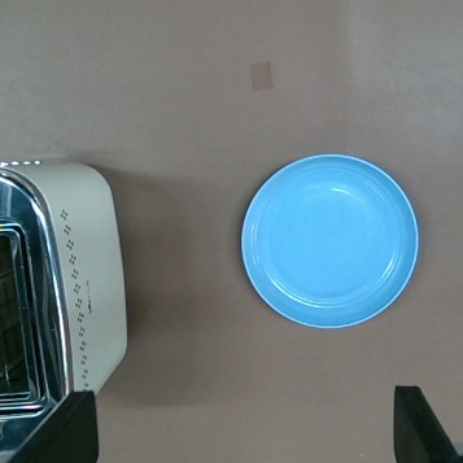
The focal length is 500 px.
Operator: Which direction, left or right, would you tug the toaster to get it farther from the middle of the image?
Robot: Left.
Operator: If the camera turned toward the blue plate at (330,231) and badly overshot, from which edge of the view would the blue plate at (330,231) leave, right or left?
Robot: Left.
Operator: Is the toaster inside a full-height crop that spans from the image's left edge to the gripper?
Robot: Yes.
